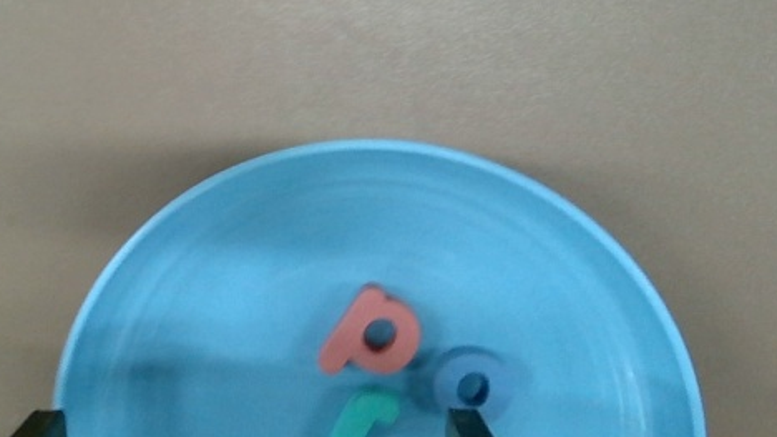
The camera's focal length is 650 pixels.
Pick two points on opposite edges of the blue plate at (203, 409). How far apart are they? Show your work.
True span ≈ 18.3 cm
Edges: (61, 361), (685, 350)
Span in pixels = √((685 - 61)² + (361 - 350)²) = 624 px
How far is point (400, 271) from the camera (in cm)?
20.3
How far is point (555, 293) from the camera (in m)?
0.195
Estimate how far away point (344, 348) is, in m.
0.200
